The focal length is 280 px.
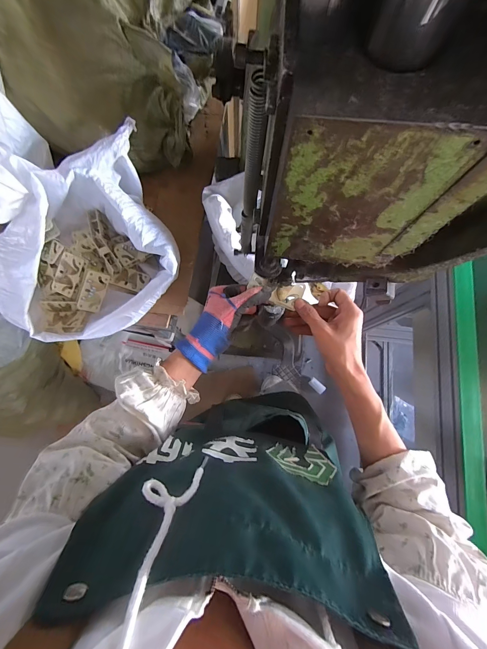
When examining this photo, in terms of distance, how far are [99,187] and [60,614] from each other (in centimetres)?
52.0

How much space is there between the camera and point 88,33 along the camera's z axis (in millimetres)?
512

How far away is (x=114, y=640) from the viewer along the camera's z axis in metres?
0.136

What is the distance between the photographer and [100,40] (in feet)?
1.706

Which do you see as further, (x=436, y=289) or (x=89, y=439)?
(x=436, y=289)

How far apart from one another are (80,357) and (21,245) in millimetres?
1024

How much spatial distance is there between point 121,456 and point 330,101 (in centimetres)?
38.7

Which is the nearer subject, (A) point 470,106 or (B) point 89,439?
(A) point 470,106

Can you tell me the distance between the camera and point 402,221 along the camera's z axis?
162mm

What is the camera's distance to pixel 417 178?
0.130m

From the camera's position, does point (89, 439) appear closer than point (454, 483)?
Yes

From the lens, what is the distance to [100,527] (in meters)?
0.213

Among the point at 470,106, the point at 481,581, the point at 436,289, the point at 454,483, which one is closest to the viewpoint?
the point at 470,106

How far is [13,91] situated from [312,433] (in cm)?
81.9

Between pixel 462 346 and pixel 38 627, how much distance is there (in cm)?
75.3

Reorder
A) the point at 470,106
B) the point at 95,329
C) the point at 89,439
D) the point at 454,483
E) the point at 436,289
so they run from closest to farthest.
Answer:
the point at 470,106 → the point at 89,439 → the point at 95,329 → the point at 454,483 → the point at 436,289

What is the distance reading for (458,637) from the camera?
6.34 inches

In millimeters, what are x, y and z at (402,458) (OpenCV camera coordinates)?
(183, 154, 325)

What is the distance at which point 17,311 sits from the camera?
49.5 cm

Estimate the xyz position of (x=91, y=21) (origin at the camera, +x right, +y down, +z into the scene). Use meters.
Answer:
(-0.275, -0.547, 0.510)

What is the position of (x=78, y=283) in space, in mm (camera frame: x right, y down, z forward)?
(-317, -80, 542)

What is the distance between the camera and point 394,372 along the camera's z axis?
129.0 cm

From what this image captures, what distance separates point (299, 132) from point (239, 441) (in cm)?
32.2
